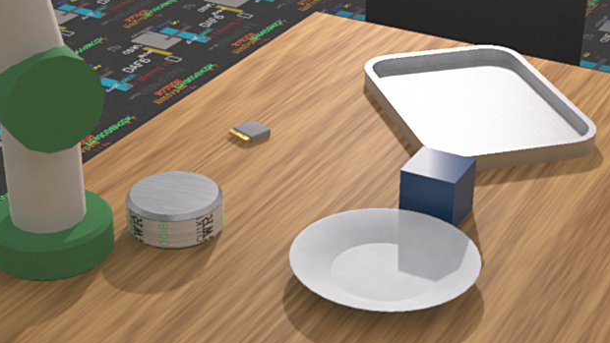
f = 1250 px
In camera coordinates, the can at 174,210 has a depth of 1.06m.
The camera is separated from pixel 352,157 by 1.22m.
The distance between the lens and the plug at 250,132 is 1.25m.
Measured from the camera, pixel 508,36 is 2.51m away.
